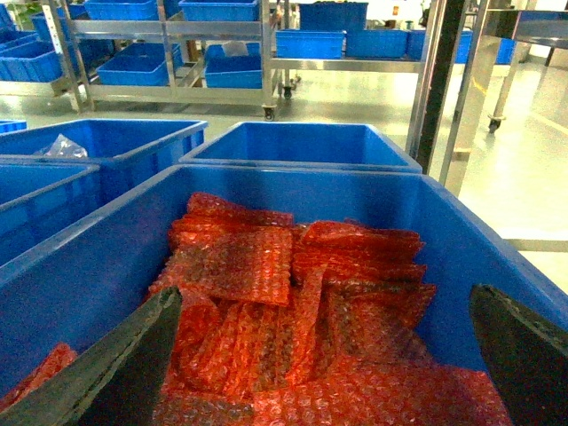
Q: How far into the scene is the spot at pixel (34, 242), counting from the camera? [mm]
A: About 389 millimeters from the camera.
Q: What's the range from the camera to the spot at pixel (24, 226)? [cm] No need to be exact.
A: Estimated at 37 centimeters.
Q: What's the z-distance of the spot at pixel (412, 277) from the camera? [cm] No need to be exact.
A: About 39 centimeters.
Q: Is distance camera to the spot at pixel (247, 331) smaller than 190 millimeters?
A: No
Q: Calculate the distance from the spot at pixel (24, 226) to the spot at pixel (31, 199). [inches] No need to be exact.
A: Straight line: 1 inch.
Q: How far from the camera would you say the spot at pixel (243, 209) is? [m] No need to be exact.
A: Roughly 0.47 meters.
